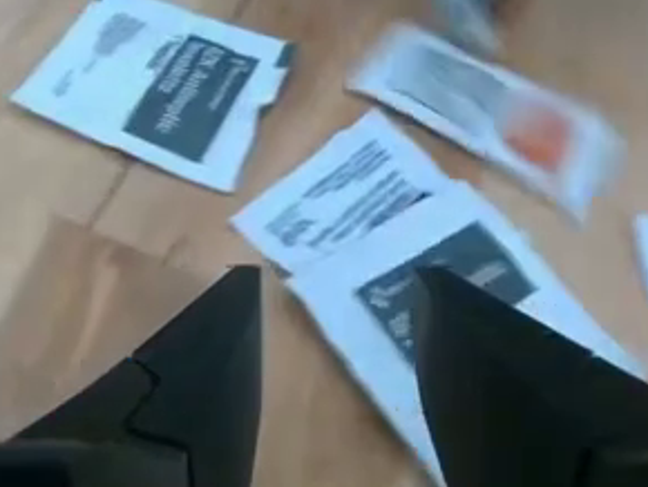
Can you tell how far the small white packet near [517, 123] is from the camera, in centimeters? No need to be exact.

Estimated at 19 cm.

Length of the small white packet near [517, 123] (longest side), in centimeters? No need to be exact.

My estimate is 7 cm.

